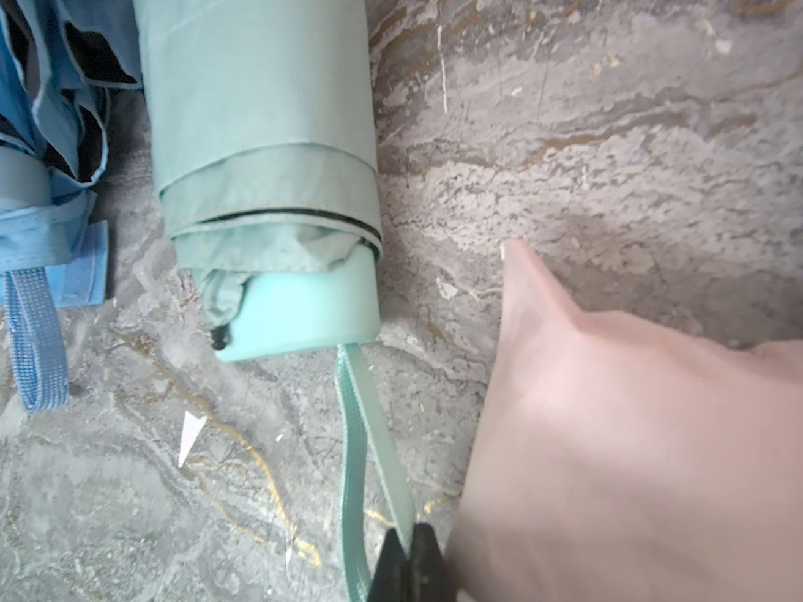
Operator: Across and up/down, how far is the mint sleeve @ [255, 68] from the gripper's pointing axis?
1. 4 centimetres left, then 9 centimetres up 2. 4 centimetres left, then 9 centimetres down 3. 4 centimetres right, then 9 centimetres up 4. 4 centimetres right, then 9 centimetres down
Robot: 1
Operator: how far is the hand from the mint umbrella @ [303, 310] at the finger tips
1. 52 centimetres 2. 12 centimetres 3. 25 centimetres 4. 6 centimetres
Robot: 4
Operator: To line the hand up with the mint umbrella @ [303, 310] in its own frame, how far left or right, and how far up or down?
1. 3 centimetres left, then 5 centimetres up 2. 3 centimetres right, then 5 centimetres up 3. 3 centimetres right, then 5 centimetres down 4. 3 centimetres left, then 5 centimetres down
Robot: 1
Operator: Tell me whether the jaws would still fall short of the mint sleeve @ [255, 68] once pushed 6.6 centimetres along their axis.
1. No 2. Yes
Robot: 1
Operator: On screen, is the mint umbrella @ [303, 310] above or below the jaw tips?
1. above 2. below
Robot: 1
